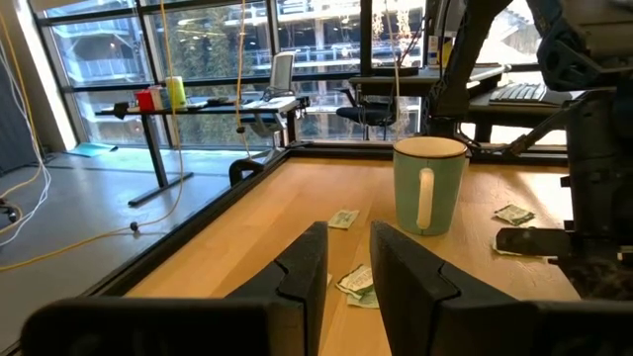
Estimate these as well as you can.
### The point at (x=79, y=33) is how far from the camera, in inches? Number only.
140

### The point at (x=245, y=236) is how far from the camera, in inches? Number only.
18

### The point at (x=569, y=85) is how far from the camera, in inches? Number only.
11

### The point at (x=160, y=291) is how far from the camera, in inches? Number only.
14

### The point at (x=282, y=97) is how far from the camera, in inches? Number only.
102

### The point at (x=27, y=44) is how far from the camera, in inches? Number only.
136

